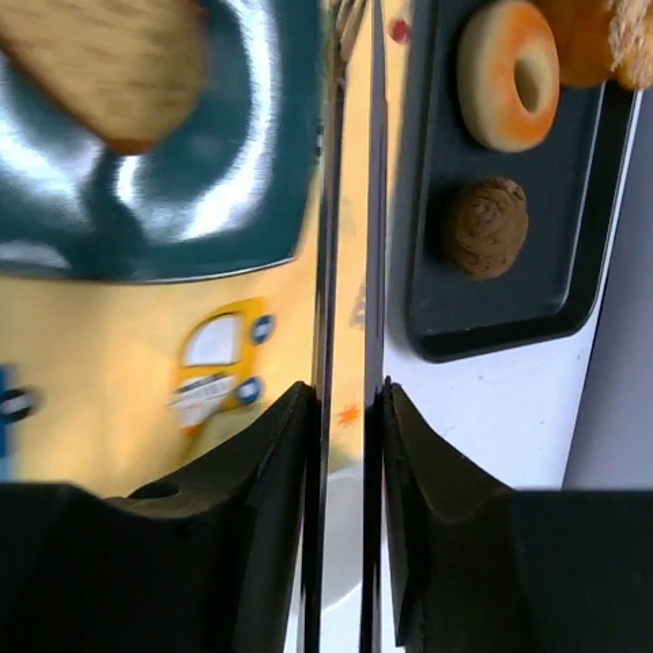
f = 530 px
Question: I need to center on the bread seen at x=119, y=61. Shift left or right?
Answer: left

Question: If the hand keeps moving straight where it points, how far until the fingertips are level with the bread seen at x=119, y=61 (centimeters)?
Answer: 14 cm

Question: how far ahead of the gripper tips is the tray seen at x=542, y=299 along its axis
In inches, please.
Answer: 10 in

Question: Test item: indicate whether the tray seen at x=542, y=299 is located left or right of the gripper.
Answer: right

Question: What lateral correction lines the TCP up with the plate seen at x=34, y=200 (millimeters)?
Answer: 136 mm to the left

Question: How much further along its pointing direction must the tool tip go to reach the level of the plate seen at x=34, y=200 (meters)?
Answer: 0.10 m

